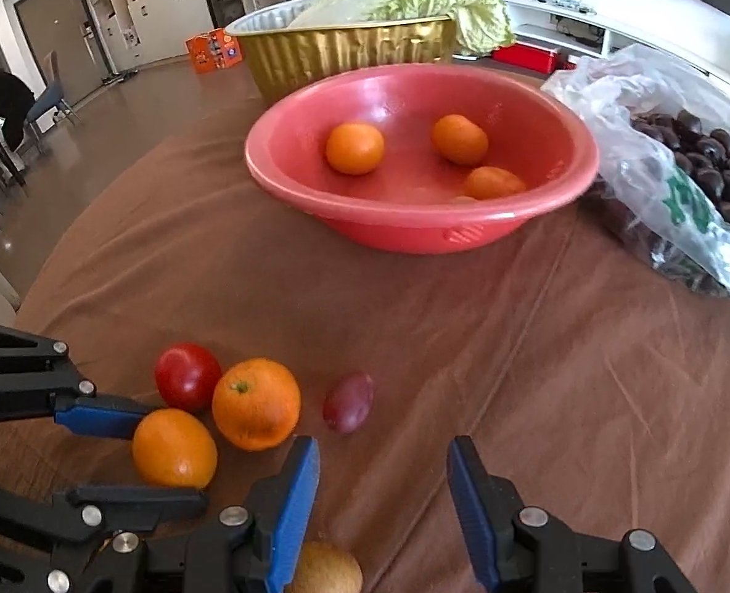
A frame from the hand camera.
Estimate the true distance between the tabletop at <504, 354> and the red bowl at <417, 219>. -> about 7.3 cm
Estimate the true distance between the brown fruit at <328, 579> and the point at <390, 347>. -> about 10.2 cm
Estimate the true distance between the point at <247, 51> and the point at <476, 392>. -> about 34.2 cm
Estimate the true distance between the point at <406, 390> and the point at <555, 105>. -> about 19.8 cm
Estimate the true distance between the point at <550, 49> and the point at <466, 241>. -> about 201.6 cm
i need the depth for the red bowl at <417, 219> -> about 13.5 cm
What's farther from the viewpoint: the tabletop at <504, 354> or the brown fruit at <328, 579>? -> the tabletop
